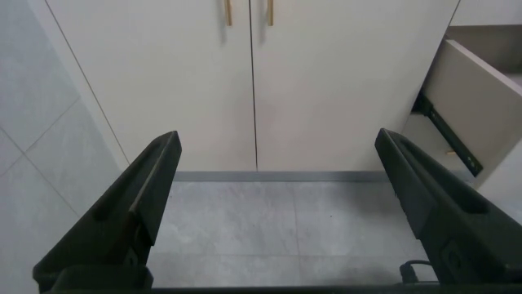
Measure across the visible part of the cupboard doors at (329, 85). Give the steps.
Actual size ~ 40.6 cm
Edges: (254, 85), (420, 85)
Size in the image = 420 - 254 = 166 px
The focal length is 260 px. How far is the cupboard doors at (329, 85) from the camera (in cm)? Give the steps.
Depth = focal length * actual size / size in the image = 260 * 40.6 / 166 = 63.6 cm
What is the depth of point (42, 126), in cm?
56.3
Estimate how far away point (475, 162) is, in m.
0.50
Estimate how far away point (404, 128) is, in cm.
72.6
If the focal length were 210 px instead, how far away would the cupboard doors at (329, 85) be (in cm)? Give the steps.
Depth = focal length * actual size / size in the image = 210 * 40.6 / 166 = 51.4 cm
